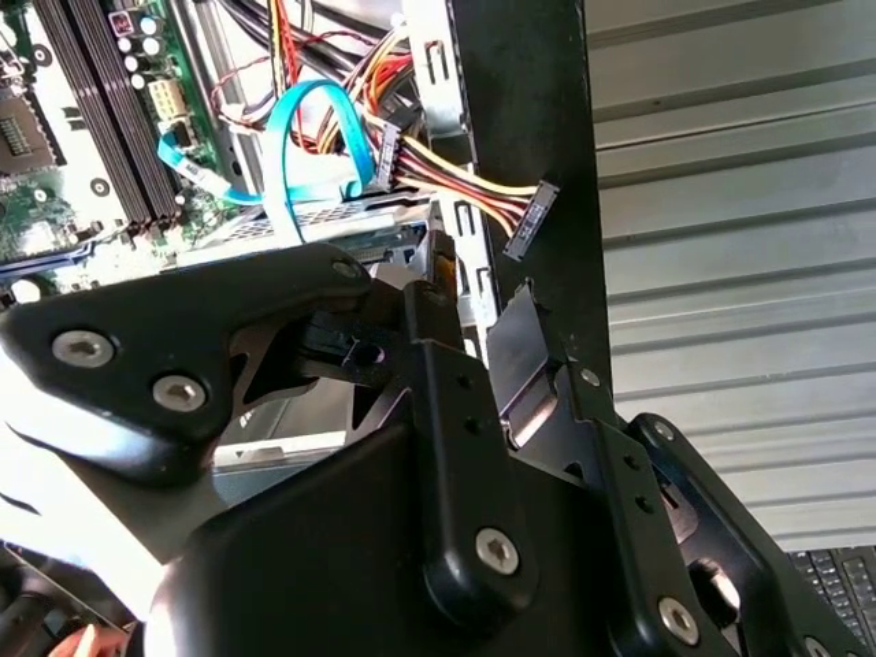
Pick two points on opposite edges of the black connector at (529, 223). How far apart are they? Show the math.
True size ~ 2.4 cm
Endpoints: (511, 258), (551, 184)
Apparent size = sqrt((551 - 511)**2 + (258 - 184)**2) = 84 px
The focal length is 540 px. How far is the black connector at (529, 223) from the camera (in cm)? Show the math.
Depth = focal length * true size / apparent size = 540 * 2.4 / 84 = 15.4 cm
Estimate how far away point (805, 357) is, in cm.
37.9
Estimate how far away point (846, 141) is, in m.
0.315
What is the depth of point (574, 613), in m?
0.073
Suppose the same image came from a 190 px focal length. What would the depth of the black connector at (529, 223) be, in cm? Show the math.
Depth = focal length * true size / apparent size = 190 * 2.4 / 84 = 5.4 cm
